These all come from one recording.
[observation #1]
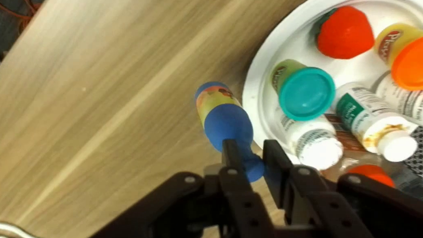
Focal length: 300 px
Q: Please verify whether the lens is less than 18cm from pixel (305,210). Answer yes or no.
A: Yes
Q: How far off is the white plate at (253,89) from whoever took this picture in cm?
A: About 30.6cm from the camera.
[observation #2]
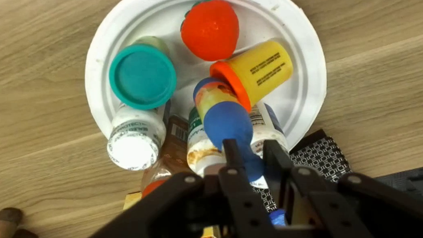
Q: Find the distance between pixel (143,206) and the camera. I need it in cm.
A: Approximately 10.2cm.
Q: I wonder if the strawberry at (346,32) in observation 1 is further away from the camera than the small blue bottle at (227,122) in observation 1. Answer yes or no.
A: Yes
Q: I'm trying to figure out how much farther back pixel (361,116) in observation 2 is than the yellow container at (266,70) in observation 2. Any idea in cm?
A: About 8.7cm further away.
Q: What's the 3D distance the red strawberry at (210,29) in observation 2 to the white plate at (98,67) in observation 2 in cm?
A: About 10.6cm apart.
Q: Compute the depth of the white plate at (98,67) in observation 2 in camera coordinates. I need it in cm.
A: I'd estimate 25.5cm.
